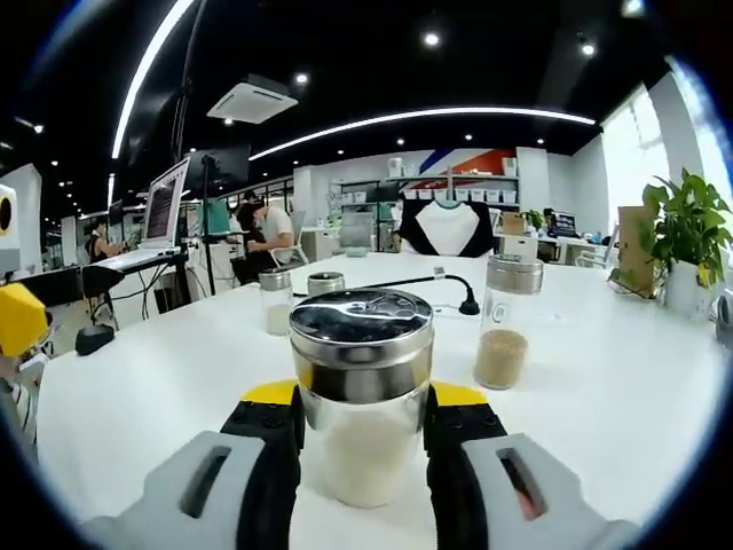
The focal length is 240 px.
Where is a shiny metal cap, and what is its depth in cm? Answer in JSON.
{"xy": [362, 340], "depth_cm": 6.9}
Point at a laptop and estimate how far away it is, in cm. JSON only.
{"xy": [164, 194], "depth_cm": 49.6}
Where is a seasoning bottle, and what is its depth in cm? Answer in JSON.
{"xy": [512, 280], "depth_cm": 16.7}
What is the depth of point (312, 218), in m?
5.726
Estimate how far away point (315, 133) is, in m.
3.578
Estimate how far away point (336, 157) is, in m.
5.542
